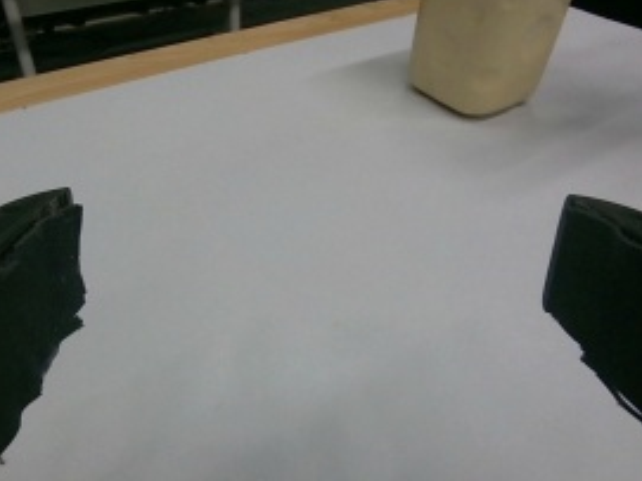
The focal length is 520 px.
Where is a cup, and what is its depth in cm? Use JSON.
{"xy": [493, 5], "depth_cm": 33.8}
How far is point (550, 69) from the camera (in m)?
0.470
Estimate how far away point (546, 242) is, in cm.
28.9
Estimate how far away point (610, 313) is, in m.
0.077
